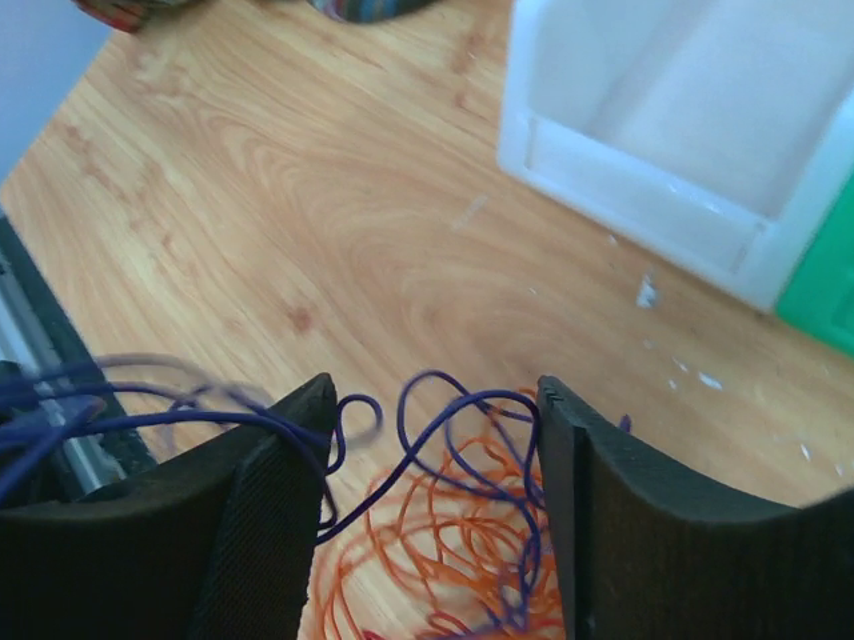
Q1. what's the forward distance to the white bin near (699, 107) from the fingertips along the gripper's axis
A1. around 14.4 centimetres

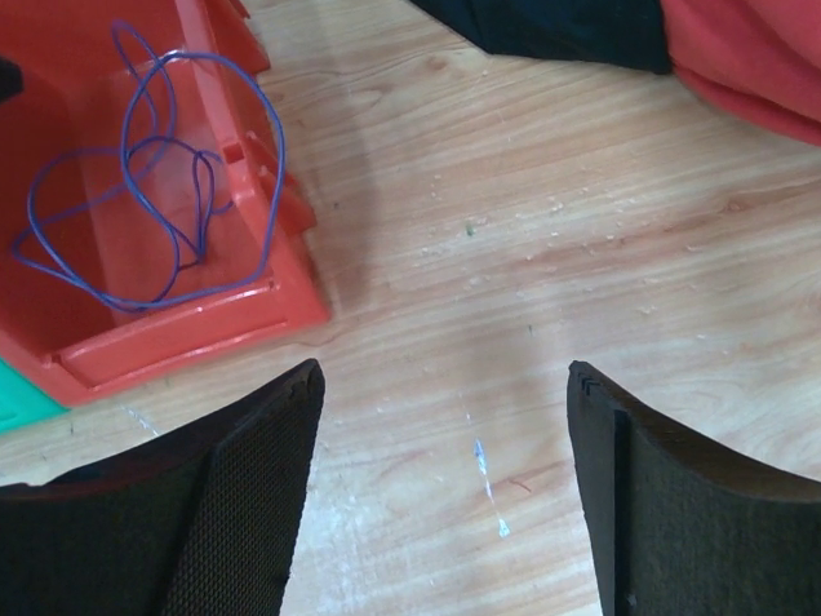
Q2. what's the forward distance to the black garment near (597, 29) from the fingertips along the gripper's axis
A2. around 16.0 centimetres

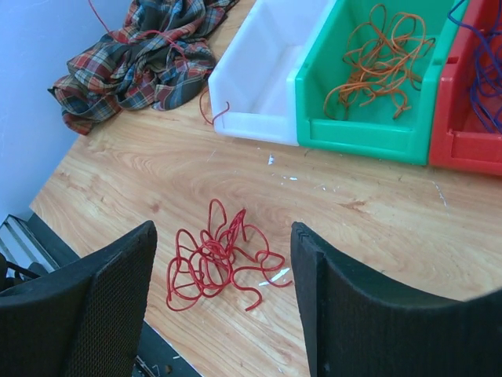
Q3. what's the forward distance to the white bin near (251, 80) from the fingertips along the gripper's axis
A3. around 30.5 centimetres

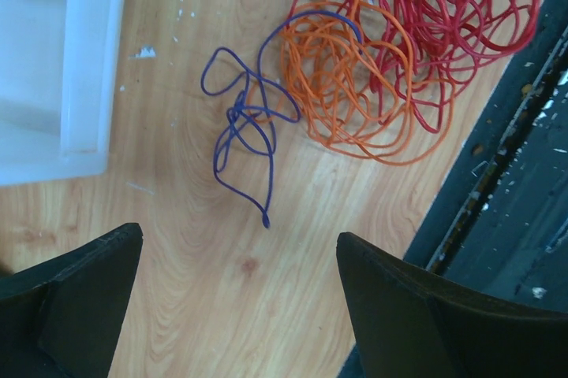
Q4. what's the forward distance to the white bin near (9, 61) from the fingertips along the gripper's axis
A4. around 12.0 centimetres

